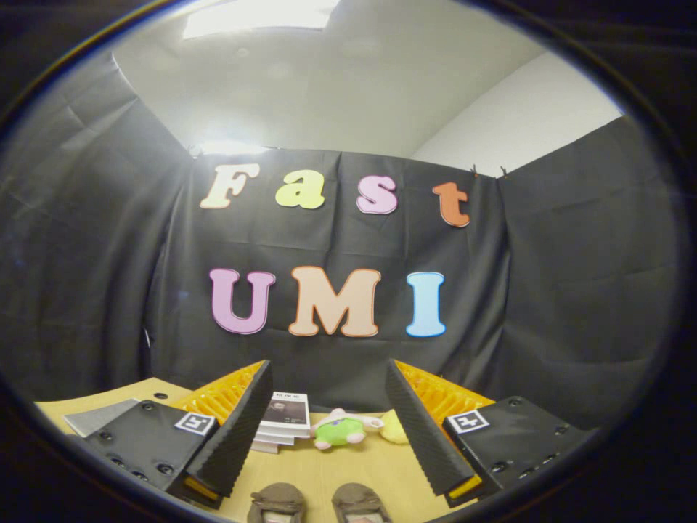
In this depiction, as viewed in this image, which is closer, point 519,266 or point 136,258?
point 136,258

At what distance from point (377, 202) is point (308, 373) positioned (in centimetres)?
88.8

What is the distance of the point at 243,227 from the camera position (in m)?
0.982

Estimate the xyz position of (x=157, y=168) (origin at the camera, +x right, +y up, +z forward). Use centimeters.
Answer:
(-94.6, 56.0, 81.9)

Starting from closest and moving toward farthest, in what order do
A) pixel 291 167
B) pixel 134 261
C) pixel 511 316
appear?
1. pixel 134 261
2. pixel 511 316
3. pixel 291 167

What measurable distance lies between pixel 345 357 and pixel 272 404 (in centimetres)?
38.4

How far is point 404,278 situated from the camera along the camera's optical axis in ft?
3.155

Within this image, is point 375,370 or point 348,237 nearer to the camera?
point 375,370

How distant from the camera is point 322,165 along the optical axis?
1.094 m

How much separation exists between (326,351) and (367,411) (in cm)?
34.3

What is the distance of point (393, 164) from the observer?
1144 mm

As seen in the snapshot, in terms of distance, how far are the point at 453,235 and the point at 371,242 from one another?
0.396 meters

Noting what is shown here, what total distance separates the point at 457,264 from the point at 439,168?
24.62 inches

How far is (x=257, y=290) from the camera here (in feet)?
3.002

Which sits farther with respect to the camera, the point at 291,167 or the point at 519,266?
the point at 291,167

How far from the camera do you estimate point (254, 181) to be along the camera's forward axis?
1054 mm

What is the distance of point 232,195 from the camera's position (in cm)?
102.5

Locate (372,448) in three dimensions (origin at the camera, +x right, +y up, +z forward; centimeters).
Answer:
(7.5, -57.7, 44.6)

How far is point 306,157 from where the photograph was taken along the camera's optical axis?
1.103 meters

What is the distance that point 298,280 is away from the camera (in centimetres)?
93.1

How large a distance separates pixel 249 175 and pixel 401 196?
2.508ft

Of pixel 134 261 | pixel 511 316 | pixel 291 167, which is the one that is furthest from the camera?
pixel 291 167

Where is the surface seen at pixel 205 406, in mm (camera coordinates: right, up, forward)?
(-64, -75, 73)
